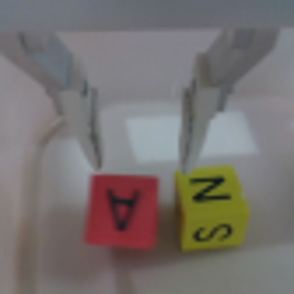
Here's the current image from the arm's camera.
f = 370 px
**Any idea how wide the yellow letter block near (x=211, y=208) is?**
~0.037 m

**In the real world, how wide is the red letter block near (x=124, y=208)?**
~0.033 m

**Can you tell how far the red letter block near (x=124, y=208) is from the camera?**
~0.183 m

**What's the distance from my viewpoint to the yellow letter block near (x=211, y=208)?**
~0.193 m

